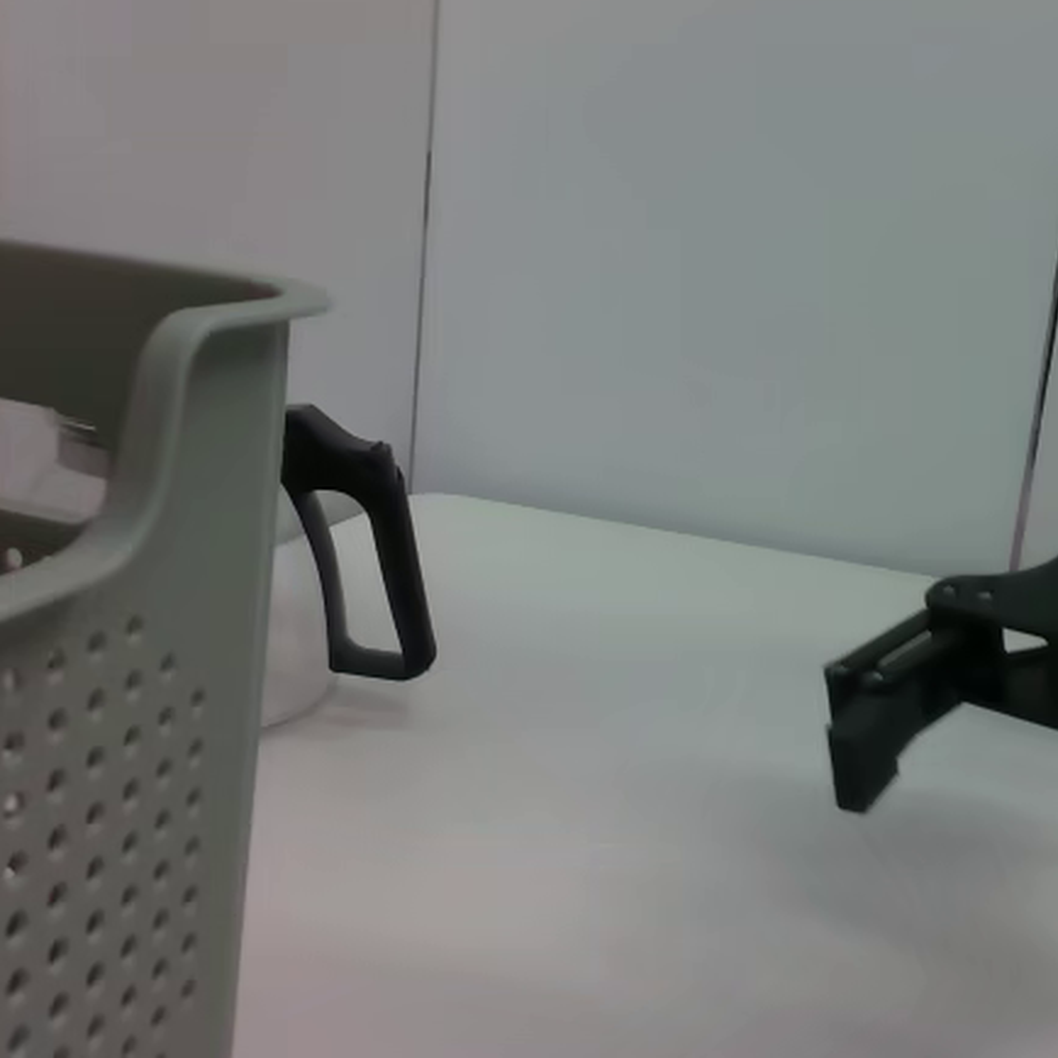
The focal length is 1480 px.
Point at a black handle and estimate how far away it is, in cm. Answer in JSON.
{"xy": [325, 459], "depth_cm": 54.7}
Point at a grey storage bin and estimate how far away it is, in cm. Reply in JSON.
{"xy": [118, 625], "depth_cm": 25.1}
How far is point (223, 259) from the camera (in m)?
0.724
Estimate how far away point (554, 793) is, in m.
0.537
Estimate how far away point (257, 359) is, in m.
0.275
